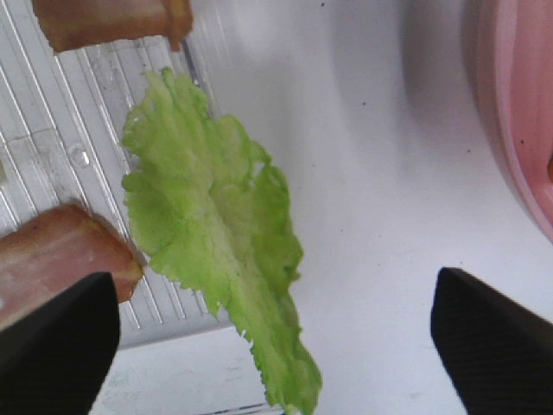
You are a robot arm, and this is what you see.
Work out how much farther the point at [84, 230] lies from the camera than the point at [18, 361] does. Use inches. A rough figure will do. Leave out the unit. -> 4
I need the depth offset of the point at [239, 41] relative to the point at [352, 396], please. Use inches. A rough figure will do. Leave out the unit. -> -2
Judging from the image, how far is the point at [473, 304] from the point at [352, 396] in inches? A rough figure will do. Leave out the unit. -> 5
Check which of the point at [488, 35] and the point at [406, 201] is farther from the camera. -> point at [406, 201]
